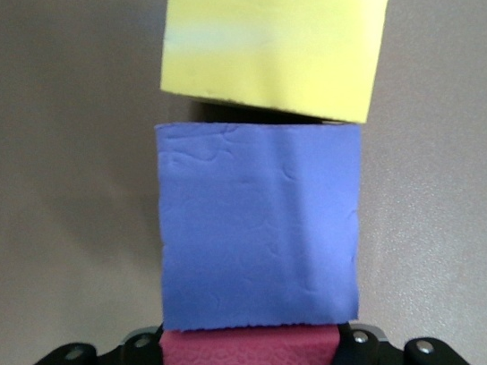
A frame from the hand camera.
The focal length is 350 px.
What's the camera's distance to the blue block at column 260, row 222?
Answer: 97 mm.
Not the length, the width: how wide is the blue block at column 260, row 222?
Answer: 56 mm.
Looking at this photo, what's the depth of the pink block at column 284, row 358?
Answer: 101 mm.
